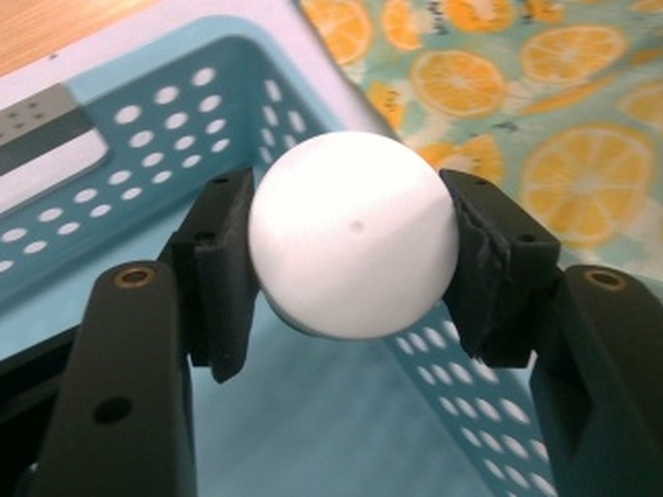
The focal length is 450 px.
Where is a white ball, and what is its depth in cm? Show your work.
Pixel: (353, 228)
Edge pixels: (249, 236), (456, 236)
Size in the image = 456 − 249 = 207 px
Actual size ≈ 3.9 cm
Distance = focal length × actual size / size in the image = 450 × 3.9 / 207 = 8.5 cm
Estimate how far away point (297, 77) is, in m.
0.149
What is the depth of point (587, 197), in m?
0.182
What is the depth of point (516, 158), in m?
0.194
